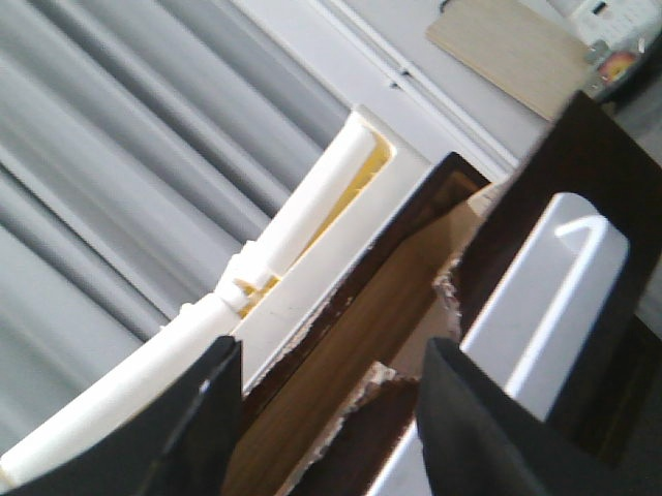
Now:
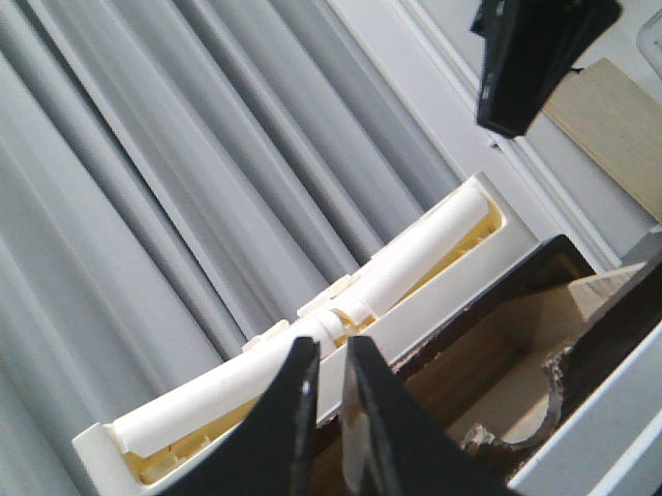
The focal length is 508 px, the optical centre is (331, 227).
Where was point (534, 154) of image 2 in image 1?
[433, 85]
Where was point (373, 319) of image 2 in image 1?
[277, 280]
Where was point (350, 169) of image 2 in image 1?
[254, 136]
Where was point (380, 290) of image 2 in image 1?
[278, 249]
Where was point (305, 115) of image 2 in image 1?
[194, 87]
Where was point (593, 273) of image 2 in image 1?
[488, 183]
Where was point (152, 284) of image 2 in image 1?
[65, 299]
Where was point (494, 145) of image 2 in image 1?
[394, 84]
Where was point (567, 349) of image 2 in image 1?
[455, 262]
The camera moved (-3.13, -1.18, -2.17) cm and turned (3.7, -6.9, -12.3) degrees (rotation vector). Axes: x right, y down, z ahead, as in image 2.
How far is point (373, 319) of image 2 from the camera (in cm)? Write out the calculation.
In image 1: (277, 280)
Lens distortion: small
With the camera's turn undone = (277, 280) rotated by (-3.7, 6.9, 12.3) degrees = (324, 306)
Parallax in x = 324 - 373 = -49 px
Pixels from centre = 324 - 331 = -7 px
Depth = (focal length * move right - pixels from centre * move ahead) / parallax = (508 * (-3.13) - (-7) * (-2.17)) / (-49) = (-1590.04 - 15.19) / (-49) = -1605.23 / (-49) = 32.8 cm
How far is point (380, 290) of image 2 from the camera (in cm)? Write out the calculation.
In image 1: (278, 249)
Lens distortion: small
With the camera's turn undone = (278, 249) rotated by (-3.7, 6.9, 12.3) degrees = (332, 276)
Parallax in x = 332 - 380 = -48 px
Pixels from centre = 332 - 331 = 1 px
Depth = (focal length * move right - pixels from centre * move ahead) / parallax = (508 * (-3.13) - 1 * (-2.17)) / (-48) = (-1590.04 - (-2.17)) / (-48) = -1587.87 / (-48) = 33.1 cm
